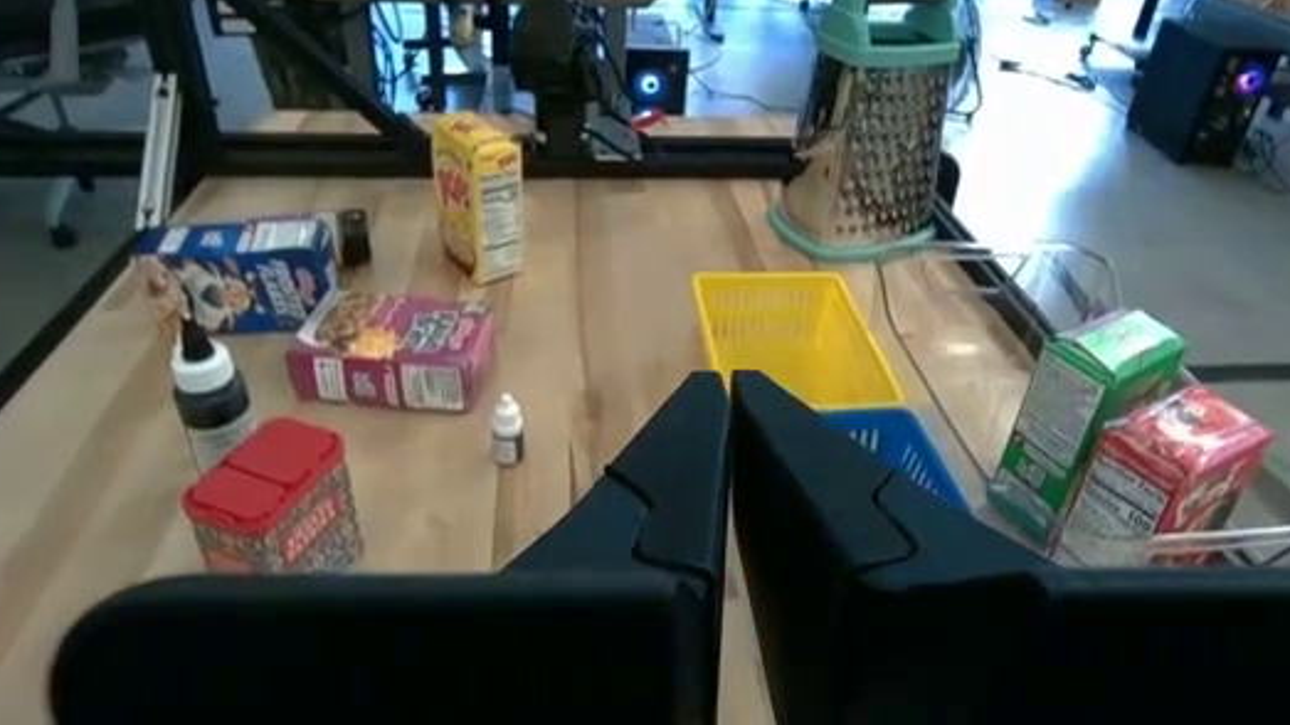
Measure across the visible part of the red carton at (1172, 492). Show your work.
Physical size ≈ 6.3 cm
Opposite edges: (1099, 445), (1219, 523)
Size in the image = √((1219 − 1099)² + (523 − 445)²) = 143 px
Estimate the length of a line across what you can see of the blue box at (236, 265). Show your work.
Physical size ≈ 8.0 cm
Opposite edges: (236, 223), (236, 331)
Size in the image = 331 − 223 = 108 px
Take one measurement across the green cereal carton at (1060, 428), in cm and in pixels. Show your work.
Physical size ≈ 14.0 cm
Opposite edges: (1000, 508), (1147, 317)
Size in the image = √((1147 − 1000)² + (508 − 317)²) = 241 px
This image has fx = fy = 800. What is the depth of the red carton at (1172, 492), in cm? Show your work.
Depth = focal length × physical size ÷ size in the image = 800 × 6.3 ÷ 143 = 35.2 cm
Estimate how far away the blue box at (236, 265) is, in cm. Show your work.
Depth = focal length × physical size ÷ size in the image = 800 × 8.0 ÷ 108 = 59.3 cm
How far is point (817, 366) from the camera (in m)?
0.593
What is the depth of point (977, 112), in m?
3.557
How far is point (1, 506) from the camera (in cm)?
44.2
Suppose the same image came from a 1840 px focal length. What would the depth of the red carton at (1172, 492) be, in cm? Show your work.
Depth = focal length × physical size ÷ size in the image = 1840 × 6.3 ÷ 143 = 81.1 cm
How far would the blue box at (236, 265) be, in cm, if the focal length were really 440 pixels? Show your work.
Depth = focal length × physical size ÷ size in the image = 440 × 8.0 ÷ 108 = 32.6 cm
